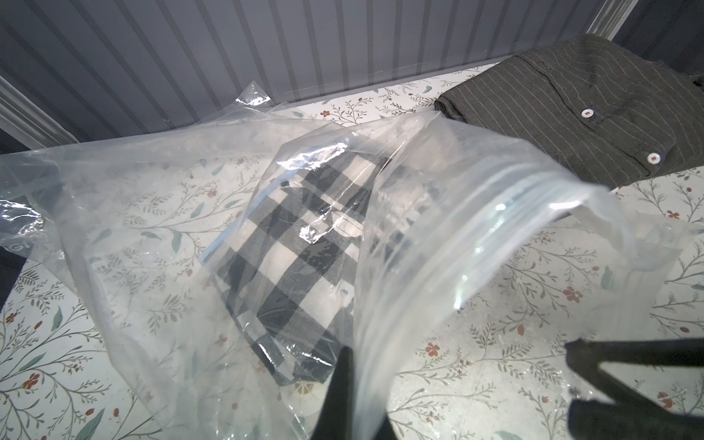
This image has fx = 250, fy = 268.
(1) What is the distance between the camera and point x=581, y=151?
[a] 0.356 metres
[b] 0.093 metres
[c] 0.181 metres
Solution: a
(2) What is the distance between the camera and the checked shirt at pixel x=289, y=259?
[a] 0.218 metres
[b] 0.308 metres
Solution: b
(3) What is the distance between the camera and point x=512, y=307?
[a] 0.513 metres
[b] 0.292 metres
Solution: b
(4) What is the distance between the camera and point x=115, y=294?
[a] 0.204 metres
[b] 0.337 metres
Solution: b
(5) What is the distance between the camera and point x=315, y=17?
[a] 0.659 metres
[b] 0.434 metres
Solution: b
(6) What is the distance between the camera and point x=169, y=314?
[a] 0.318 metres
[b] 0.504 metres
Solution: a
